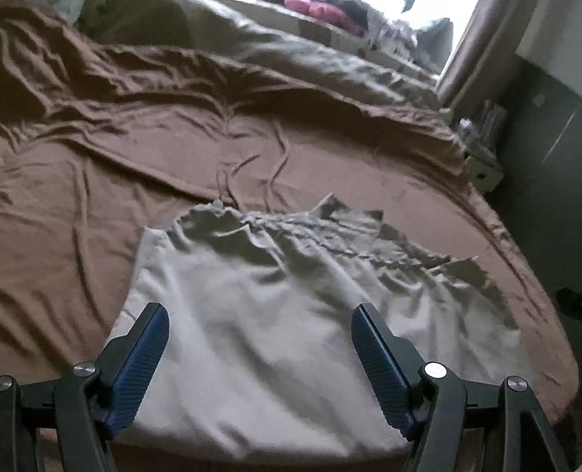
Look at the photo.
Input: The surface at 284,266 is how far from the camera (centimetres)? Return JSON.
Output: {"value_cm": 39.4}
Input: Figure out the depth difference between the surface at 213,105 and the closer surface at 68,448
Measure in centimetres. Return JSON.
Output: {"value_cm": 61.3}
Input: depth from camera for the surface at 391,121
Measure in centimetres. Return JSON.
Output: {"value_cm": 84.0}
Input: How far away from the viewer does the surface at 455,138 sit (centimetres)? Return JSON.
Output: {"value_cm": 94.6}
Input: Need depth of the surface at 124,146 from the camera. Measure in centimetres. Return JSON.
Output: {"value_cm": 46.8}
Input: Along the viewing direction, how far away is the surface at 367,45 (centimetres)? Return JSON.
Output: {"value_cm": 139.9}
